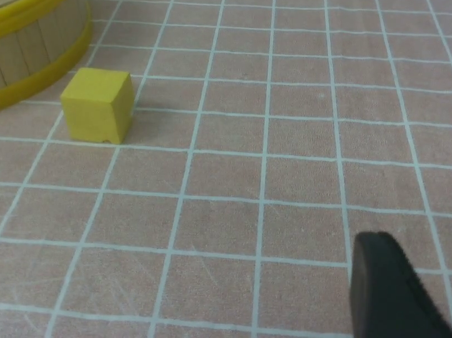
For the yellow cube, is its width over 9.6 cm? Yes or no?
no
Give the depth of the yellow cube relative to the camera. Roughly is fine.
32 cm
